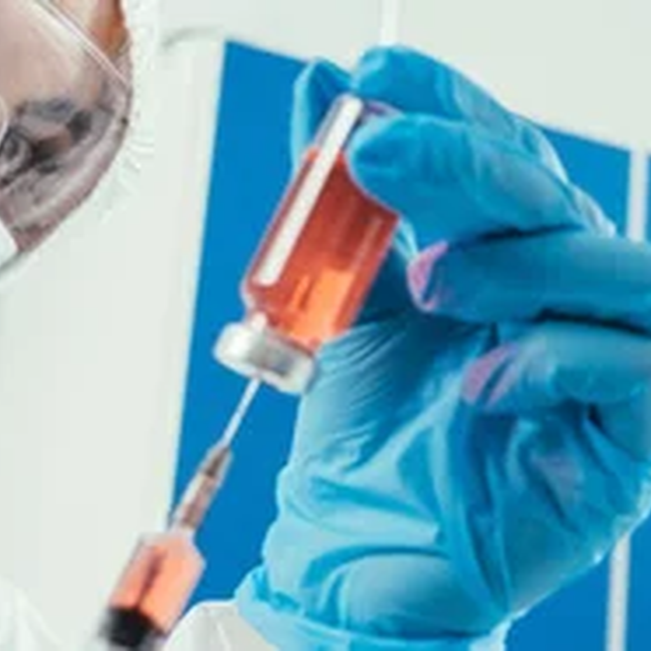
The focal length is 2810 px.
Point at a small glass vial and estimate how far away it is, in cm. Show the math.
Pixel: (309, 264)
Opposite edges: (267, 383), (365, 106)
Span in the image = sqrt((365 - 267)**2 + (383 - 106)**2) = 294 px
Actual span ~ 5.6 cm
Distance = focal length * actual span / span in the image = 2810 * 5.6 / 294 = 53.5 cm
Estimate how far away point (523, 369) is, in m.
0.555
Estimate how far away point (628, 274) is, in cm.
55.2
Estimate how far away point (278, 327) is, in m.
0.529
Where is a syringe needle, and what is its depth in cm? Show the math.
Pixel: (211, 467)
Opposite edges: (180, 526), (257, 383)
Span in the image = sqrt((257 - 180)**2 + (526 - 383)**2) = 162 px
Actual span ~ 3.2 cm
Distance = focal length * actual span / span in the image = 2810 * 3.2 / 162 = 55.5 cm
